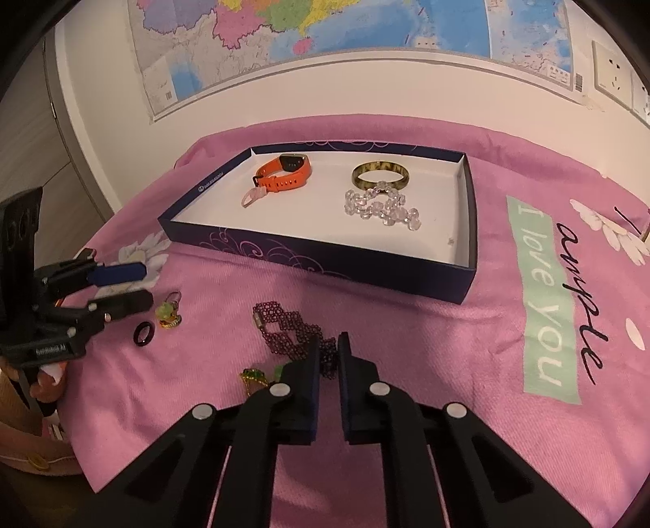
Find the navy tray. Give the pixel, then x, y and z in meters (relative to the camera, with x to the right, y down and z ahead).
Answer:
[325, 260], at (-0.001, -0.013, 0.160)

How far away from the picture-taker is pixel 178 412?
118 millimetres

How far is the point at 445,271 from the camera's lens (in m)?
0.124

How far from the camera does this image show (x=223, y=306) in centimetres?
16.9

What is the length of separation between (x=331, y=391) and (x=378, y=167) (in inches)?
9.67

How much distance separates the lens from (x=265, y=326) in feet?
0.502

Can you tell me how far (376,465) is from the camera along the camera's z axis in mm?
91

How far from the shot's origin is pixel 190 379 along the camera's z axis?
0.437ft

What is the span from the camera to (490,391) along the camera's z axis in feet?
0.331

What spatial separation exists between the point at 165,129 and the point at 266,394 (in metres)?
0.751

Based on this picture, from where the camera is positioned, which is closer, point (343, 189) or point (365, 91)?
point (343, 189)

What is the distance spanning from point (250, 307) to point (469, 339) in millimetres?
141

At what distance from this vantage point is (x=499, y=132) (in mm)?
243

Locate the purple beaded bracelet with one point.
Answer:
(290, 329)

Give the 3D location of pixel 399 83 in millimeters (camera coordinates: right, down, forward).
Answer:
(105, -285, 264)

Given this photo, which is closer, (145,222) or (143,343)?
(143,343)

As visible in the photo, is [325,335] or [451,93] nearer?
[325,335]

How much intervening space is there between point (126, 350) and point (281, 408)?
176 mm

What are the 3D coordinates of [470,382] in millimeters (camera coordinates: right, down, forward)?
(75, 53, 107)
